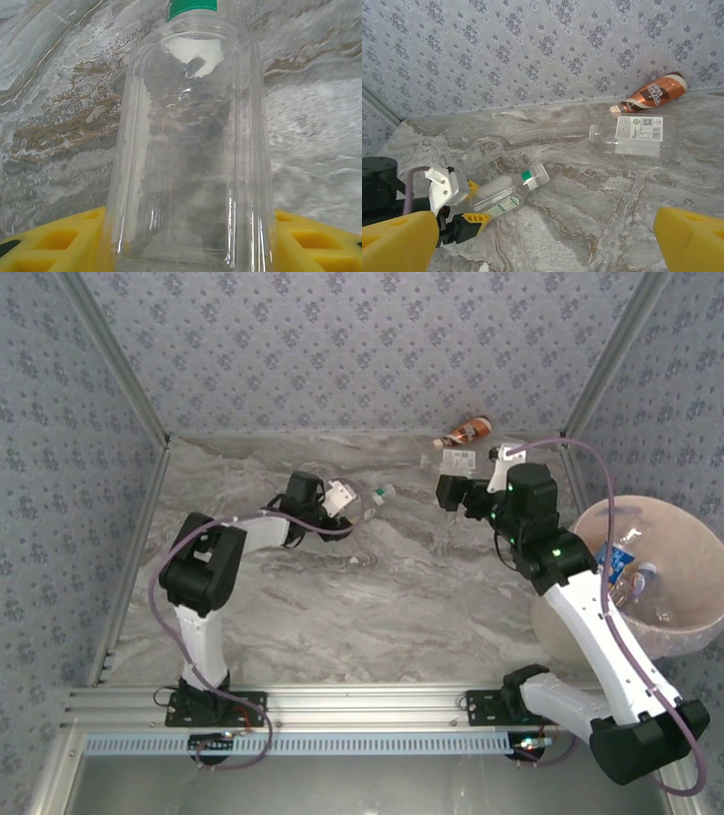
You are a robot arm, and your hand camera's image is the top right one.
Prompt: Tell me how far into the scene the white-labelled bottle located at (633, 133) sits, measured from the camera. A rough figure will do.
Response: 43 cm

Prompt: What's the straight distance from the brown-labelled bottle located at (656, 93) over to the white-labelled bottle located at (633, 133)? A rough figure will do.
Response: 12 cm

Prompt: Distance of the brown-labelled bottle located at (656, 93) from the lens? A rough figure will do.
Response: 48 cm

